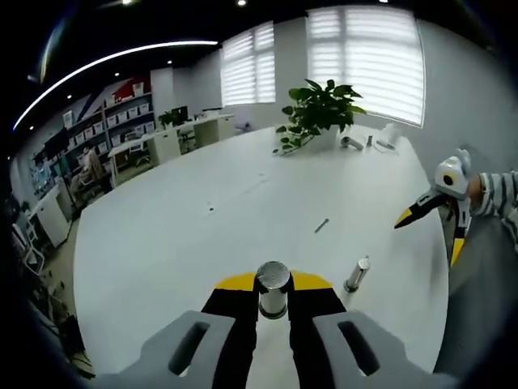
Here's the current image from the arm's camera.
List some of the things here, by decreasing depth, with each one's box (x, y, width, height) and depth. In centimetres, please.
- white storage box: [145, 122, 10, 11], 348.7 cm
- white storage box: [134, 124, 12, 13], 330.5 cm
- white storage box: [139, 103, 10, 12], 317.6 cm
- white window blind: [221, 22, 54, 84], 259.7 cm
- green potted plant: [276, 79, 90, 75], 70.1 cm
- white desk: [74, 129, 374, 259], 30.2 cm

